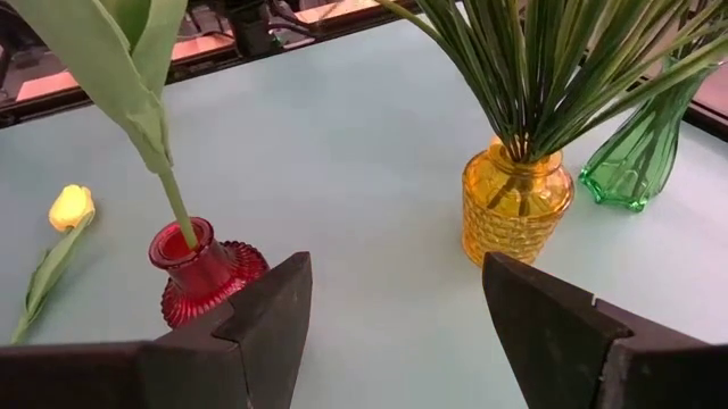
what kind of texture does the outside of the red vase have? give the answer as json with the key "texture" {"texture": "ribbed"}
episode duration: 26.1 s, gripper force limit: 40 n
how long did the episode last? the episode lasted 26.1 s.
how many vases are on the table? there are three vases on the table.
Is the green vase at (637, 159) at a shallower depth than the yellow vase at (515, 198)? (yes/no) No.
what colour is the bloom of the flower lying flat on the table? yellow
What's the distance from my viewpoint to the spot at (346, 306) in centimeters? 28.2
